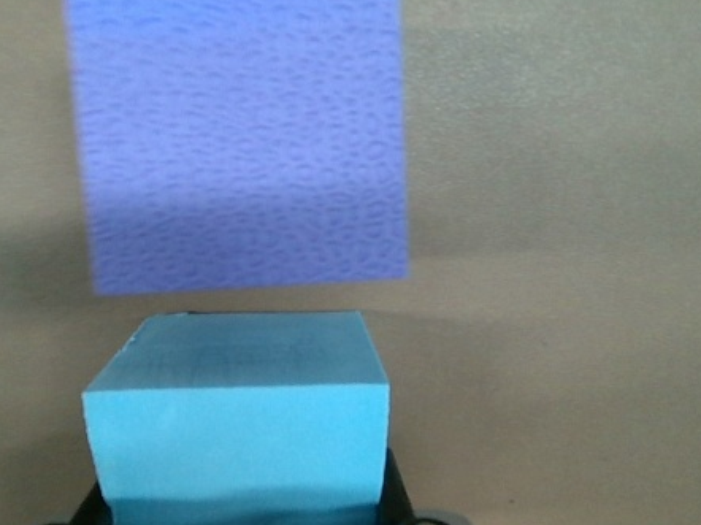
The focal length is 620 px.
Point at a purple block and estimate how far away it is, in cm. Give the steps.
Position in the image: (240, 119)
Opposite edges: (78, 133), (401, 113)
Span in the image = sqrt((401 - 78)**2 + (133 - 113)**2) = 324 px
Actual span ~ 5.8 cm
Depth = focal length * actual span / span in the image = 620 * 5.8 / 324 = 11.1 cm
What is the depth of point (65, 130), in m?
0.17
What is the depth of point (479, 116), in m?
0.17
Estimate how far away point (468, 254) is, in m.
0.17
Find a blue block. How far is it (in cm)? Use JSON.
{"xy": [240, 429], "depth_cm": 12.1}
